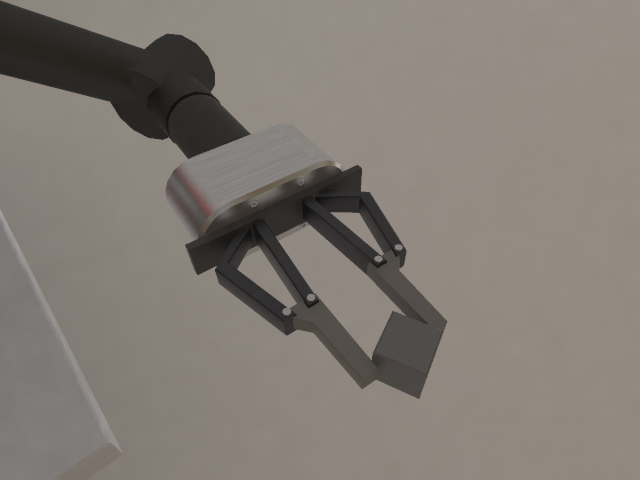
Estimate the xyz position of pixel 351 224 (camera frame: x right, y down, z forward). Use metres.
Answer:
(0.102, -0.050, 1.453)

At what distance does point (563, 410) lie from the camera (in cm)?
102.9

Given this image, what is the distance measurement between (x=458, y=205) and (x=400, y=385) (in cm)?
136.3

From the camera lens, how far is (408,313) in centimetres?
24.1

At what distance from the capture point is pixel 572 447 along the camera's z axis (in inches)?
38.36

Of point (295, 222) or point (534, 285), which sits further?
point (534, 285)

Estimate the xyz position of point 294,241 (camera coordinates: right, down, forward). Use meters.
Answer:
(-0.080, 0.005, 1.409)

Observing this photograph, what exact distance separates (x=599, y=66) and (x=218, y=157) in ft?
7.957

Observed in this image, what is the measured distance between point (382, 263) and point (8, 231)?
1.555ft

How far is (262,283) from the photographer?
1300 mm

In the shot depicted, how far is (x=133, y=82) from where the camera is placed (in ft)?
1.208

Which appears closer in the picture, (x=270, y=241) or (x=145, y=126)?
(x=270, y=241)

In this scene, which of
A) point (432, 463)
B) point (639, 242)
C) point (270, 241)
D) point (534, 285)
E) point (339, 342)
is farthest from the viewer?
point (639, 242)

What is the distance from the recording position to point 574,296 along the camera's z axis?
124.1cm

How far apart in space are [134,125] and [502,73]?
209.6cm

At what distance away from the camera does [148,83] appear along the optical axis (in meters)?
0.365

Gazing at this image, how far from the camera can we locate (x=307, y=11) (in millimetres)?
2671
